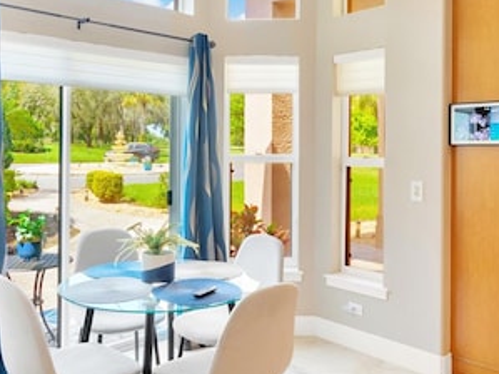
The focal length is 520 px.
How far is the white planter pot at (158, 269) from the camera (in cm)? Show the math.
Opposite edges: (141, 267), (175, 267)
Physical size ≈ 16.5 cm
Size in the image = 175 - 141 = 34 px
Depth = focal length × physical size / size in the image = 520 × 16.5 / 34 = 252.4 cm
